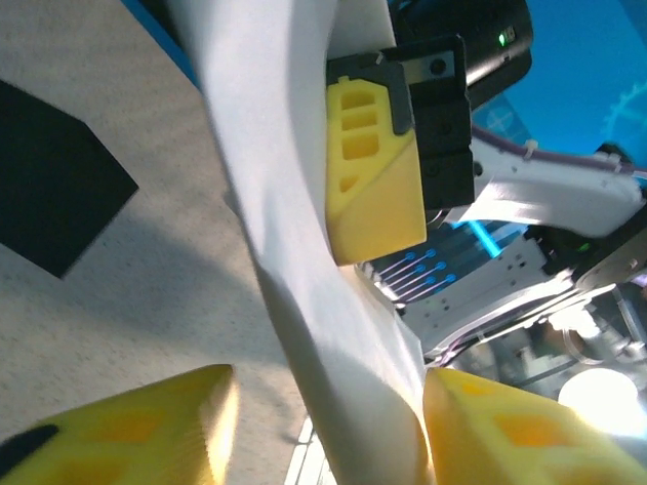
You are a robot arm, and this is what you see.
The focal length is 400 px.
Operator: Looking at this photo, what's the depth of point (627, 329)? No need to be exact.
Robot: 79 cm
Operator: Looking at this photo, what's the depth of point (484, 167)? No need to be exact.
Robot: 30 cm
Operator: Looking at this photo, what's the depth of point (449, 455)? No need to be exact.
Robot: 8 cm
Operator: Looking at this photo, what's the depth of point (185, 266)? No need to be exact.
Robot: 49 cm
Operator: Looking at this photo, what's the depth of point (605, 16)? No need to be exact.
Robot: 60 cm
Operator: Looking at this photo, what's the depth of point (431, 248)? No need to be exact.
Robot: 83 cm
